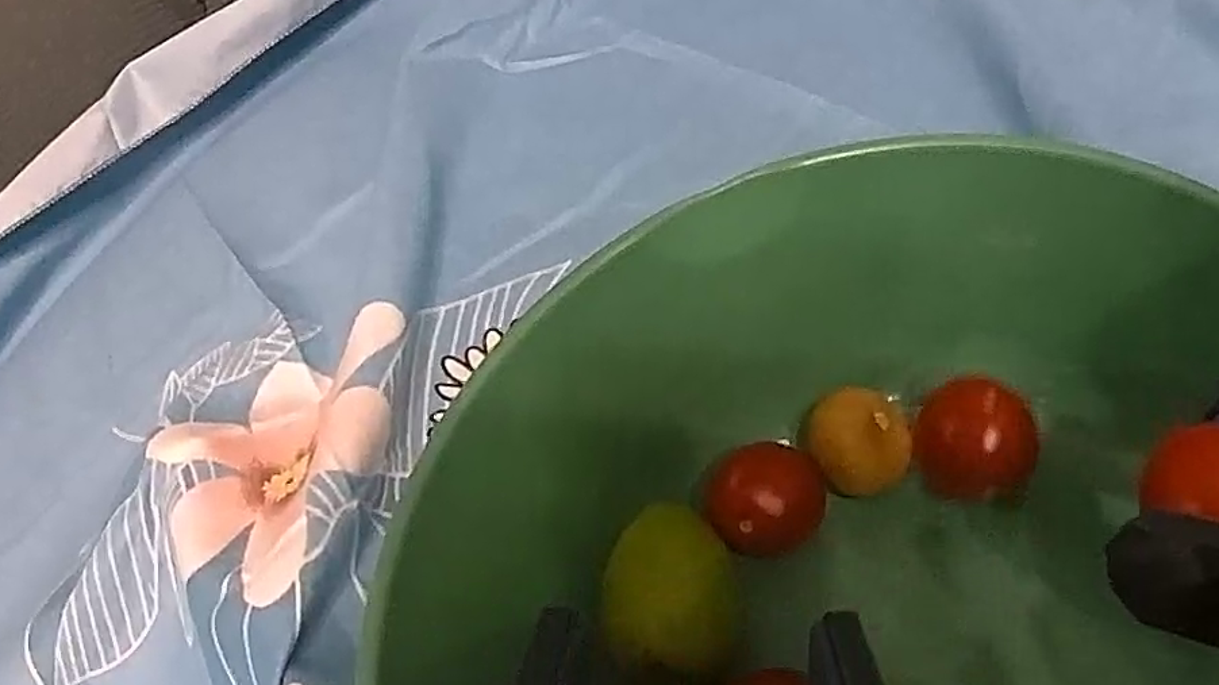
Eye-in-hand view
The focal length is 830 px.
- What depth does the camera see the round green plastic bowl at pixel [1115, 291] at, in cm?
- About 17.2 centimetres.
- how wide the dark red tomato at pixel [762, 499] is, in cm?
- Roughly 2.8 centimetres.
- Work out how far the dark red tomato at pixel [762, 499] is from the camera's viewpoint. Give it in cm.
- It's roughly 19.1 centimetres from the lens.
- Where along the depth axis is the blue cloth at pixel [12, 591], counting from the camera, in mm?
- The camera is 237 millimetres from the blue cloth at pixel [12, 591].
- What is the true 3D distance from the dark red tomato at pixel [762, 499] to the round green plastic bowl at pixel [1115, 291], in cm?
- About 9.5 centimetres, straight-line.
